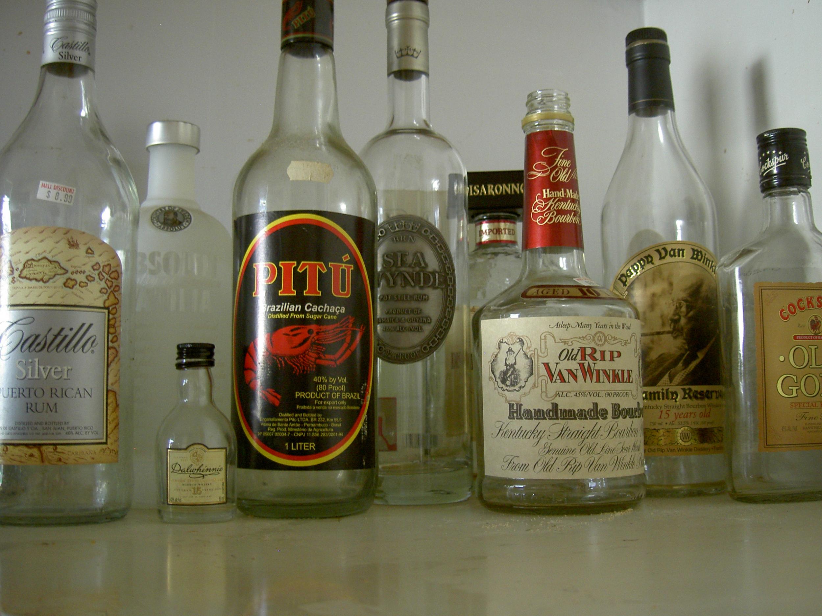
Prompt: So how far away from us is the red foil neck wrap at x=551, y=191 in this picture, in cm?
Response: 73.6 centimeters

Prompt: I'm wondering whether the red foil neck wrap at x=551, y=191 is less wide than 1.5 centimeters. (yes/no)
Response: no

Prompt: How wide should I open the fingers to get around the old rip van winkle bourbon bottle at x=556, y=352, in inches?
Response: 3.7 inches

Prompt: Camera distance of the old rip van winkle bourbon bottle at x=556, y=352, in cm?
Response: 69.3 centimeters

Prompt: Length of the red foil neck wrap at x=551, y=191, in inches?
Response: 2.8 inches

